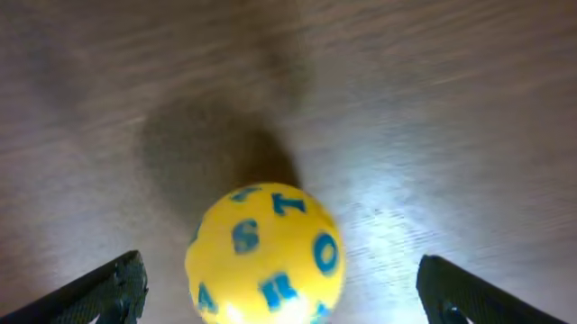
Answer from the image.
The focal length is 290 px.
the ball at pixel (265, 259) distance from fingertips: 7 mm
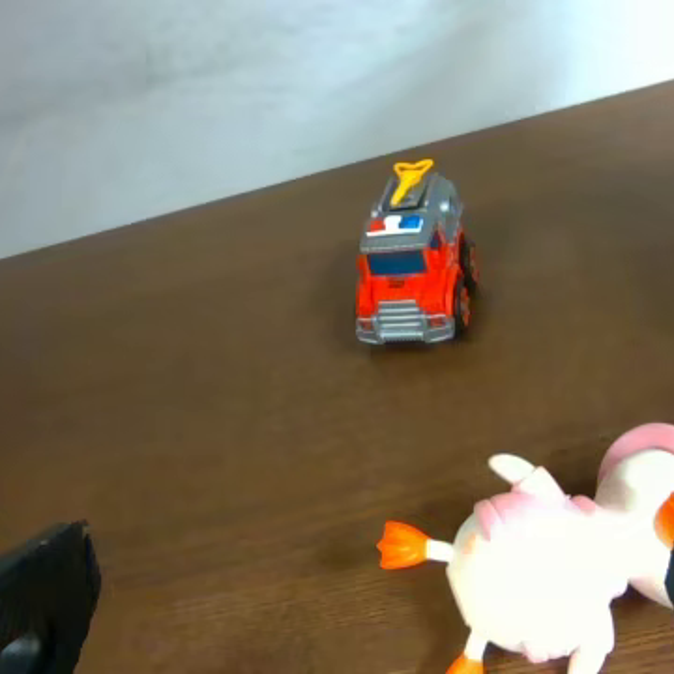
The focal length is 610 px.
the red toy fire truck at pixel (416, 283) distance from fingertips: 240 mm
